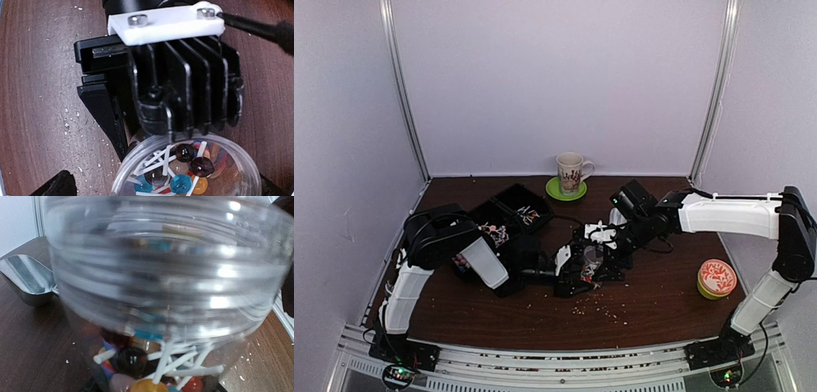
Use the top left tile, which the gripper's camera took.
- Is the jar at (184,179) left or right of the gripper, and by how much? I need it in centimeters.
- 1.8 centimeters to the right
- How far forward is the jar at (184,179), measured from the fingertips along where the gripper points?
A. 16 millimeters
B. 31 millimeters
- A
